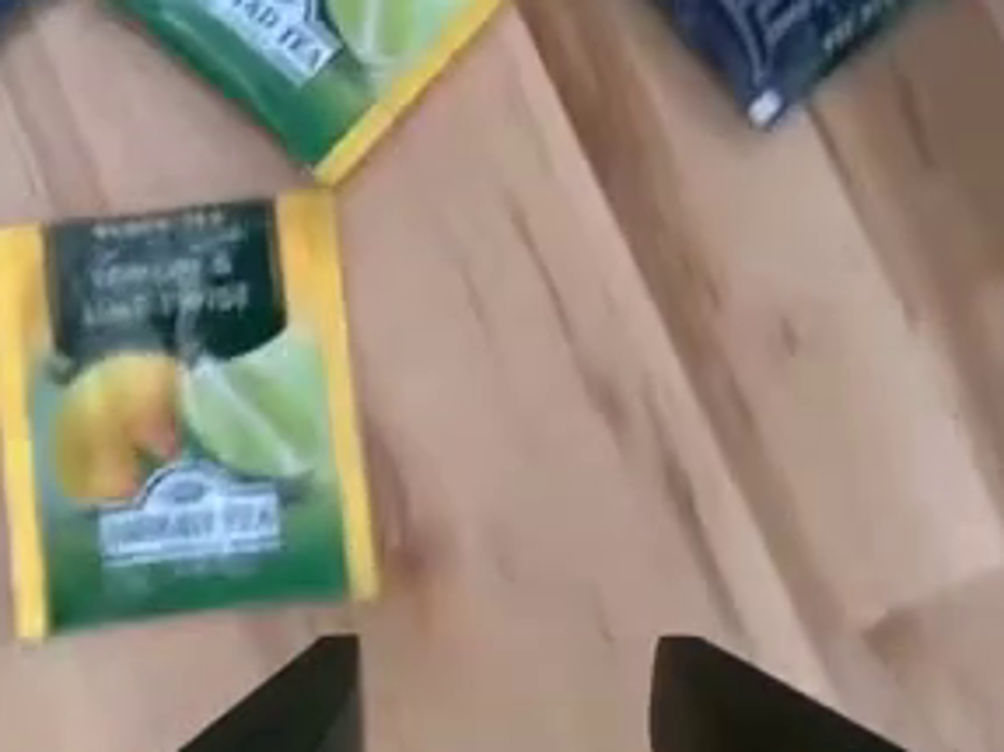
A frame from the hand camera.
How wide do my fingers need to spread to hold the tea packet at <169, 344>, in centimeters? Around 6.4cm.
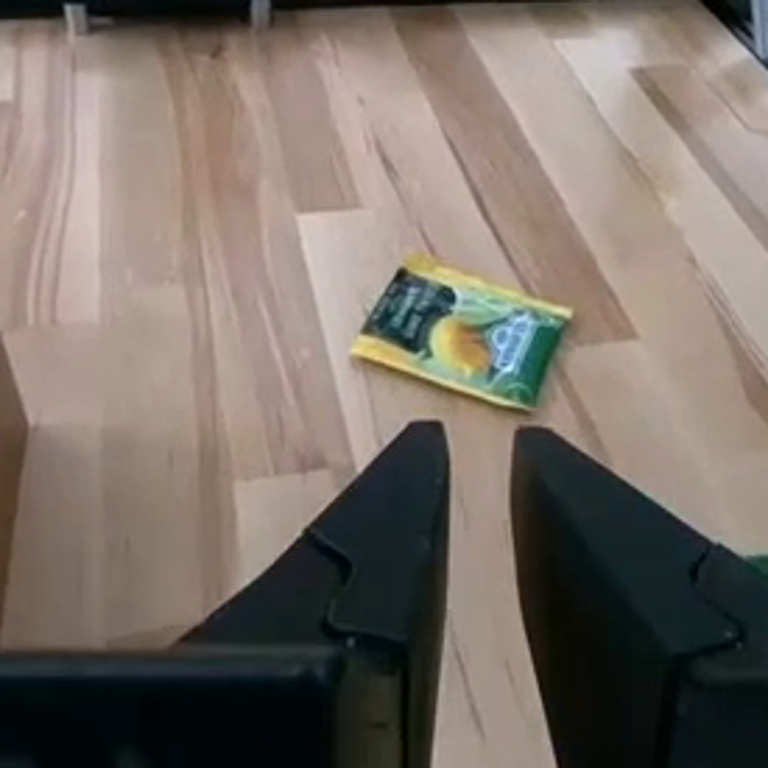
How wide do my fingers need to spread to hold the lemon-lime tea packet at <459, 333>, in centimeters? Around 7.6cm.
